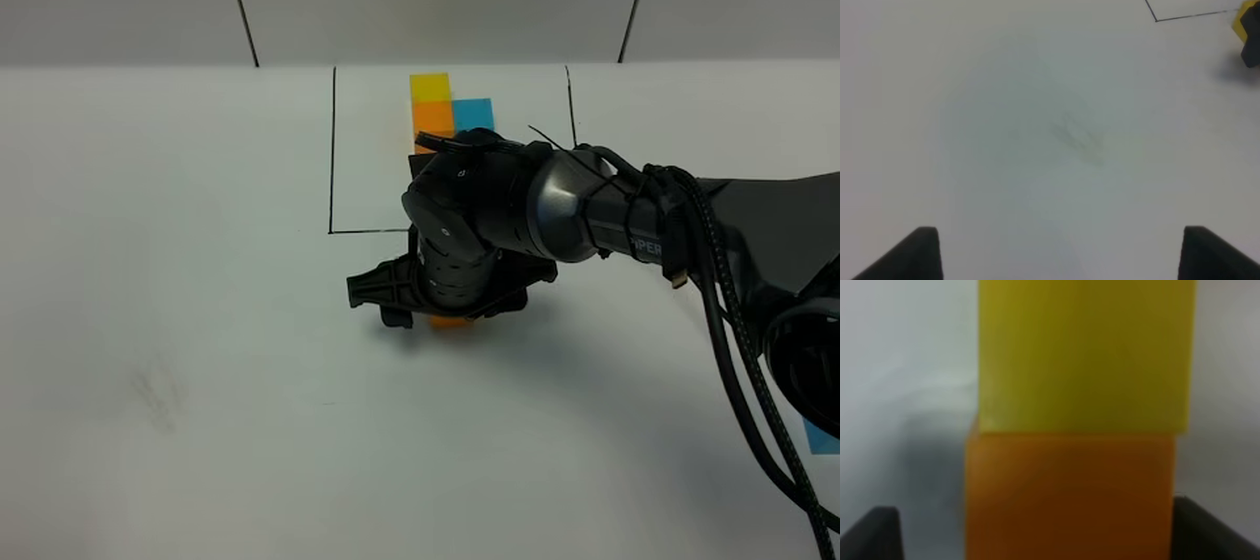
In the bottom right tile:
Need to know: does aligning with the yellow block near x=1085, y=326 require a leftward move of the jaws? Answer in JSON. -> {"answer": false}
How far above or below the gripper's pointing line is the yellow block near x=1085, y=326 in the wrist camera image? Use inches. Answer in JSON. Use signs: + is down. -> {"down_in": -2.1}
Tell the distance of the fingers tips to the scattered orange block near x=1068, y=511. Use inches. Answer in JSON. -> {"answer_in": 0.8}
